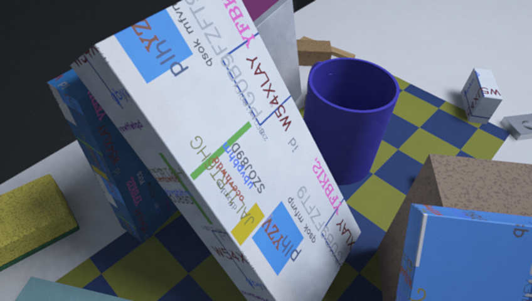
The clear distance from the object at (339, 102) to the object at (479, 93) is 15.6 cm.
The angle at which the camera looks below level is 47°.
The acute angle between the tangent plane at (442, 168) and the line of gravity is 90°.
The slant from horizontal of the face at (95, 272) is 0°.
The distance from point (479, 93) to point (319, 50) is 22.3 cm.
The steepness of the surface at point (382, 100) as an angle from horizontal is 90°.
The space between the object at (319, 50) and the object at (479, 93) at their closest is 19.4 cm.
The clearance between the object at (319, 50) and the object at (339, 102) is 11.5 cm.
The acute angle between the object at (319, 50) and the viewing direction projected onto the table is 89°.
